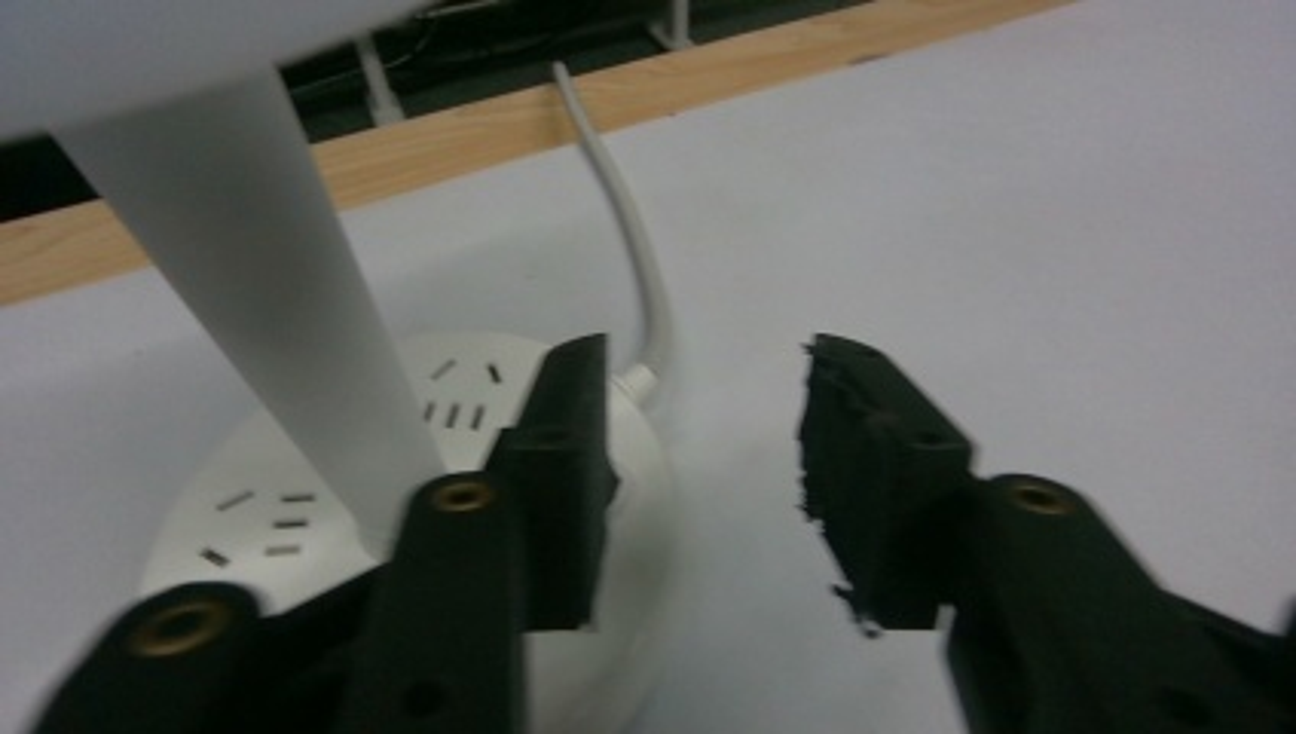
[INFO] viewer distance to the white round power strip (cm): 15
